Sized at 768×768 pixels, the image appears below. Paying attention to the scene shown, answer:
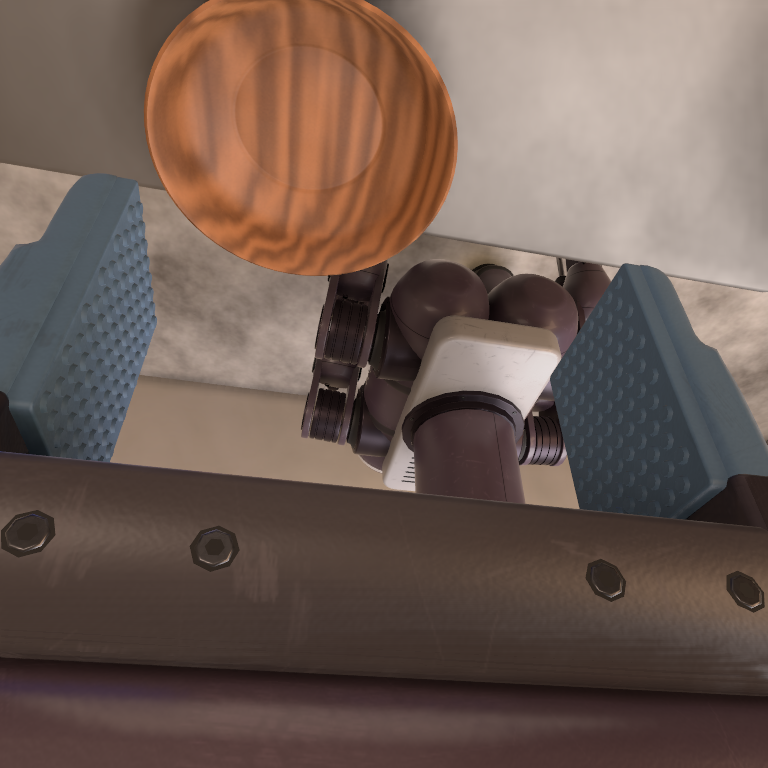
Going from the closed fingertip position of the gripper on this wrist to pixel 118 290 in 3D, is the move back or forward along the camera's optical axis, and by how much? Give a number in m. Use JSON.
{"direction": "back", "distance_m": 0.027}

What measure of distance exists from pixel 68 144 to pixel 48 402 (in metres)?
0.442

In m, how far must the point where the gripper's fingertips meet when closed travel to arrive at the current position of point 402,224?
0.332

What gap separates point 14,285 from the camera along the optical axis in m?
0.086

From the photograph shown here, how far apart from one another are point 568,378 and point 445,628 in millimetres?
92

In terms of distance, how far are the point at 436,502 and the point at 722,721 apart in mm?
36

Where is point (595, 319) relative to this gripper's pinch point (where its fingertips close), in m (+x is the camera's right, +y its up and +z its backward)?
(0.048, -0.005, -0.001)

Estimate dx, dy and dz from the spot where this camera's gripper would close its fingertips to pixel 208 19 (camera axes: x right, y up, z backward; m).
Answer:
(-0.097, 0.185, -0.207)

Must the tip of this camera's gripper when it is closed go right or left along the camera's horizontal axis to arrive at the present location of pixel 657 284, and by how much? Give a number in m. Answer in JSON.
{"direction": "right", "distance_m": 0.055}

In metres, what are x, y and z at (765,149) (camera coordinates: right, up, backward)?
(0.280, 0.172, -0.442)

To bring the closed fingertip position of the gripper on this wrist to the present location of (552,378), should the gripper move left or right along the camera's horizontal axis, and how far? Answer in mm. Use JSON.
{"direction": "right", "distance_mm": 43}

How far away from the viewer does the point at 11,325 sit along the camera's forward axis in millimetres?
81

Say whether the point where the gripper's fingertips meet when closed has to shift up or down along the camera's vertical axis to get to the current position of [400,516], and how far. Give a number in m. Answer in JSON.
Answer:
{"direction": "down", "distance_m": 0.034}

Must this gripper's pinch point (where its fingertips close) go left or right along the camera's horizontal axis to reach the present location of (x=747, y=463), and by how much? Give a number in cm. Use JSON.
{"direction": "right", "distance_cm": 5.7}

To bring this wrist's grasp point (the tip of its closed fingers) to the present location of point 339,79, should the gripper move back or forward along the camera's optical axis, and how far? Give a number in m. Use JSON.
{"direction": "forward", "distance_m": 0.266}

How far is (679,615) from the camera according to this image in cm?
6.7

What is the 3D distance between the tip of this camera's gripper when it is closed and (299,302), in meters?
1.471

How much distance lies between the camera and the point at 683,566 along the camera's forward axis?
71 mm

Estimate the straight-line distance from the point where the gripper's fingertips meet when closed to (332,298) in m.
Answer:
0.787

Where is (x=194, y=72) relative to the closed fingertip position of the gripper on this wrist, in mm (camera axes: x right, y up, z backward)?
(-118, 178, -250)
